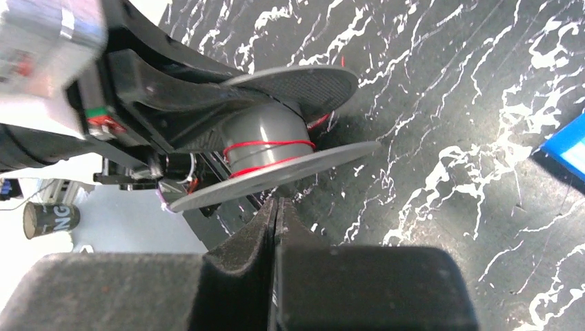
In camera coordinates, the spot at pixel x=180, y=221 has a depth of 529mm.
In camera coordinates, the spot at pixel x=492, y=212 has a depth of 277mm.
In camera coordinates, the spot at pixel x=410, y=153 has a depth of 319mm.
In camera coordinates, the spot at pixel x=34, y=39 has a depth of 73mm.
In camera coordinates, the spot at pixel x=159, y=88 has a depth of 138mm.
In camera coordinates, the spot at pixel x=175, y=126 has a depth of 190mm.
